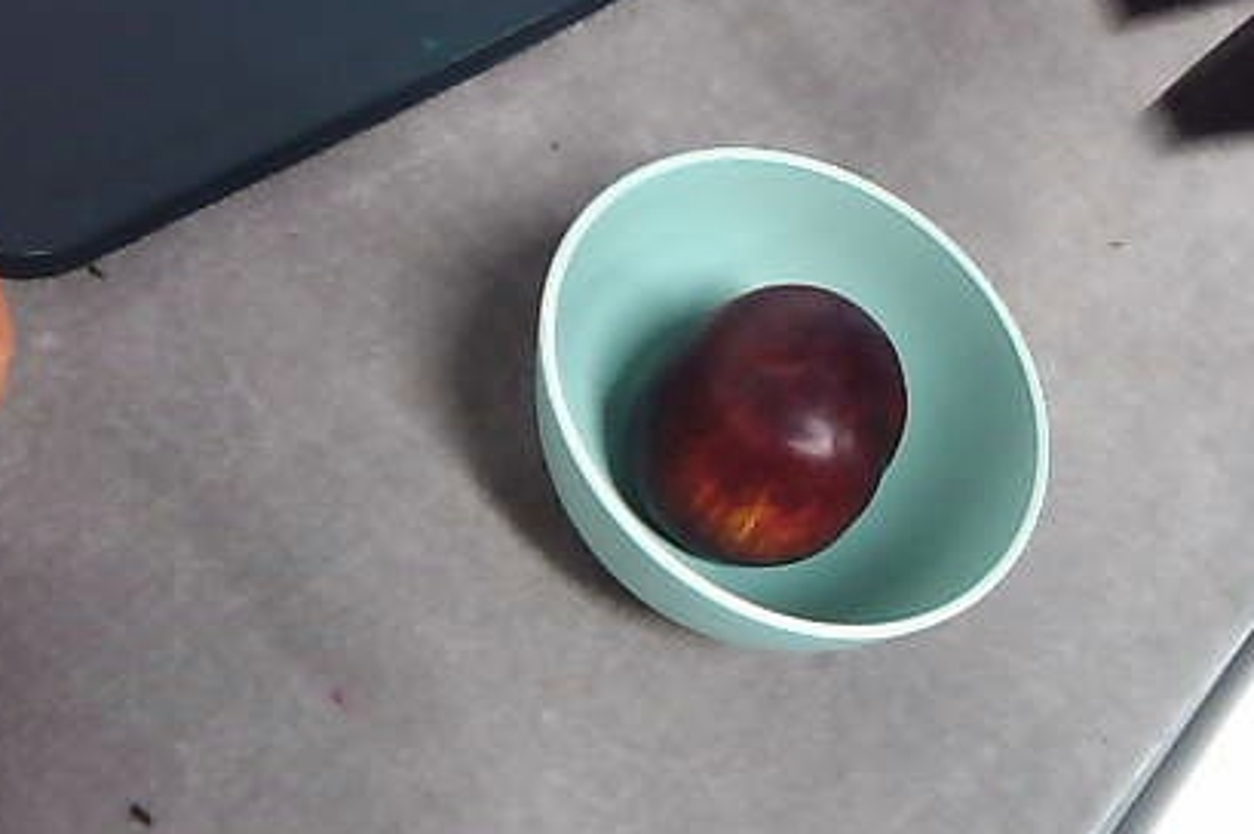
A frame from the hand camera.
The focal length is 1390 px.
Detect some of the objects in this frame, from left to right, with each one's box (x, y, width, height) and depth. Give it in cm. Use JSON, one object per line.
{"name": "mint green bowl", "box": [537, 147, 512, 503], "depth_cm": 33.3}
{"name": "dark red apple", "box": [638, 285, 270, 279], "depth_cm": 29.6}

